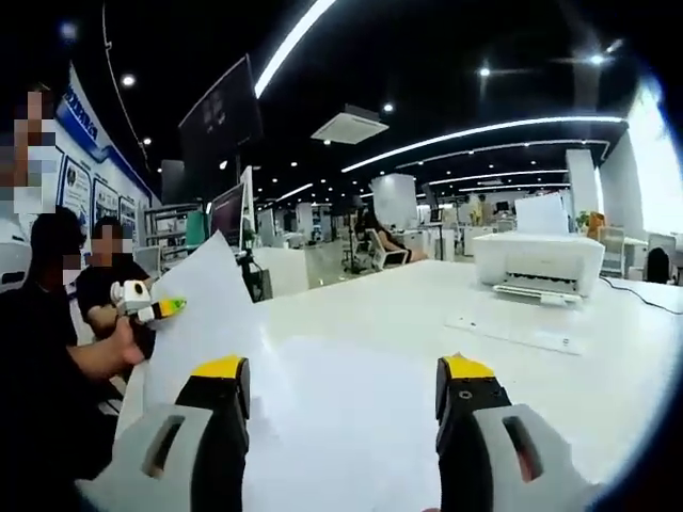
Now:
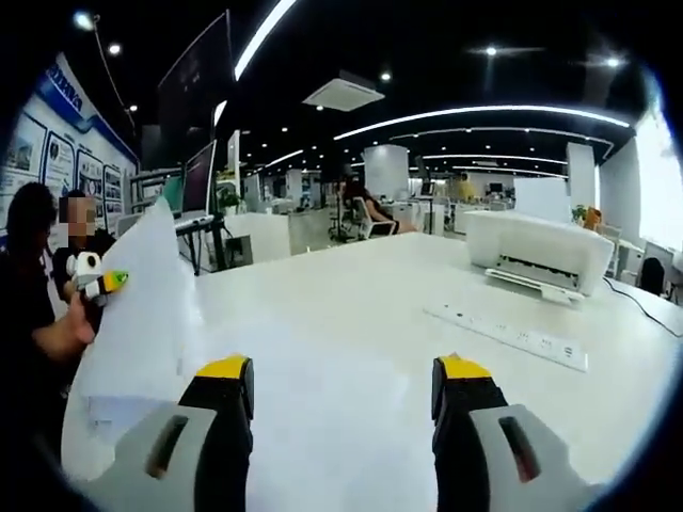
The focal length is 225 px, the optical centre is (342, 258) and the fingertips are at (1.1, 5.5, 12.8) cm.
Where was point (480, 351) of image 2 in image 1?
[491, 349]
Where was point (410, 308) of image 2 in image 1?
[426, 324]
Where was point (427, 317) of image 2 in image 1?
[442, 329]
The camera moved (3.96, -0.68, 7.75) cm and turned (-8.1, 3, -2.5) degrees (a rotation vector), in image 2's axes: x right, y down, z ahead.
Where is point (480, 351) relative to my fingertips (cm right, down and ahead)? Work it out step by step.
Same point in image 1: (491, 349)
Lens distortion: too large to triangulate
Depth ≈ 22.7 cm
Right of the camera ≈ 17.5 cm
Down from the camera ≈ 11.7 cm
Offset = (right, down, depth) − fingertips = (17.5, 11.7, 22.7) − (1.1, 5.5, 12.8) = (16.4, 6.2, 9.9) cm
Between the fingers? no
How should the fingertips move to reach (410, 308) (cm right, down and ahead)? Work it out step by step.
Same point in image 1: (426, 324)
Lens distortion: too large to triangulate
Depth ≈ 35.4 cm
Right of the camera ≈ 11.3 cm
Down from the camera ≈ 8.3 cm
Offset = (right, down, depth) − fingertips = (11.3, 8.3, 35.4) − (1.1, 5.5, 12.8) = (10.2, 2.8, 22.6) cm
Between the fingers? no
